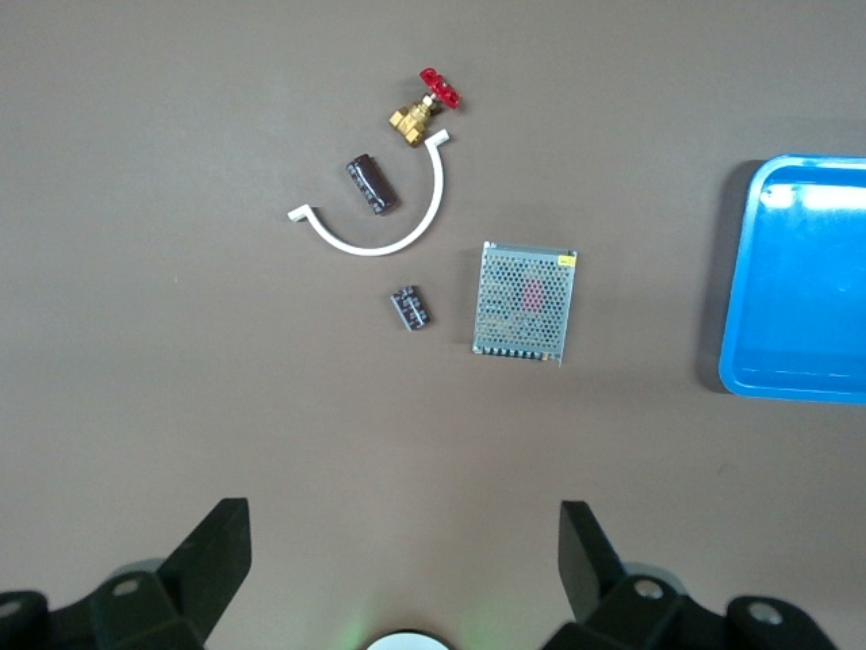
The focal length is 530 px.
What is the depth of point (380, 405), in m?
0.65
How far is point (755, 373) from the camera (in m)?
0.60
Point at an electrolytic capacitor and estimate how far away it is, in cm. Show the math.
Location: (368, 184)
Edge pixels: (356, 159), (390, 209)
Apparent size = √((390 − 356)² + (209 − 159)²) = 60 px
Actual size ≈ 6.6 cm
Distance from the camera = focal length × actual size ÷ apparent size = 530 × 6.6 ÷ 60 = 58.3 cm
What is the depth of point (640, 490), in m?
0.65
